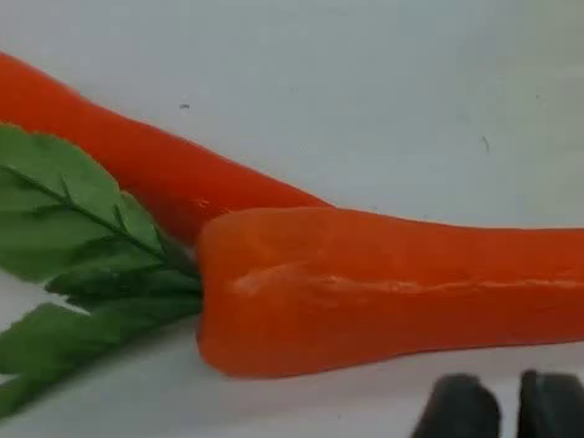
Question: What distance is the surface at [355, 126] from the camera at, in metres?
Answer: I'd say 0.352 metres.

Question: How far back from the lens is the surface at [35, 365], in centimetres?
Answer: Approximately 29.1 centimetres.

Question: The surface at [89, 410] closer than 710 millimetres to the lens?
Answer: yes

